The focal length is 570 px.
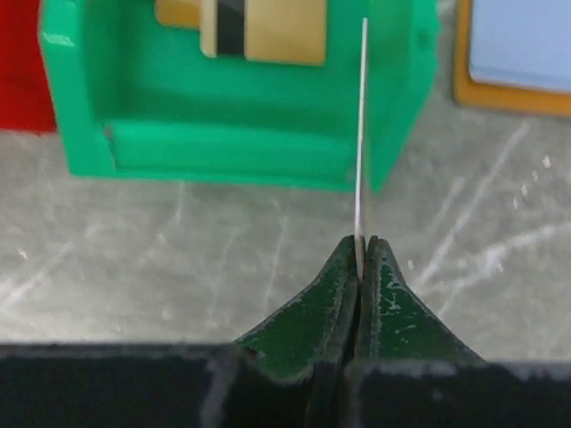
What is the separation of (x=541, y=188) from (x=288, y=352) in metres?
0.255

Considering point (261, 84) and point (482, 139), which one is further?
point (482, 139)

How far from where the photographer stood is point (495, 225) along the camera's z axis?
0.287 m

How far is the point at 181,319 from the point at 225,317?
0.061 ft

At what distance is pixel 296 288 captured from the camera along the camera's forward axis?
10.70 inches

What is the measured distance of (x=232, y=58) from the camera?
25.6cm

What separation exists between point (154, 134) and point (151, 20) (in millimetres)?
66

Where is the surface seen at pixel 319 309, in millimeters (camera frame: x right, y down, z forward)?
(6, 16, 95)

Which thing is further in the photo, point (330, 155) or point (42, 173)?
point (42, 173)

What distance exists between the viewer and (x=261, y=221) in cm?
26.7

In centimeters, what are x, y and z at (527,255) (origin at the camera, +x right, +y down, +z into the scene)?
(13.1, 2.3, 29.2)

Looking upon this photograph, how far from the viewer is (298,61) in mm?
256

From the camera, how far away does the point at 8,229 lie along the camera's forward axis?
0.823 feet

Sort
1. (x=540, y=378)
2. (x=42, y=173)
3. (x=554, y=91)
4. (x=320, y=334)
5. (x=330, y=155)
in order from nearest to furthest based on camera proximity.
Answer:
(x=540, y=378) < (x=320, y=334) < (x=330, y=155) < (x=42, y=173) < (x=554, y=91)

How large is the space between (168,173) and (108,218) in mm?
46

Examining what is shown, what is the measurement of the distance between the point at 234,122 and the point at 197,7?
0.051 m

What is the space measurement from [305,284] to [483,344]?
104 mm

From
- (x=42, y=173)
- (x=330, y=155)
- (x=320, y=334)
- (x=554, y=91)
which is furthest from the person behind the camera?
(x=554, y=91)

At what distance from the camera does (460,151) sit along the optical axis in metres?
0.281

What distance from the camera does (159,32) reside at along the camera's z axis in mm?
251

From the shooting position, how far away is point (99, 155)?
0.214m

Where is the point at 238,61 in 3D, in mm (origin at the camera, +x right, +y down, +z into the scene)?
(-20, -68, 257)

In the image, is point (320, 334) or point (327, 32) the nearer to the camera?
point (320, 334)
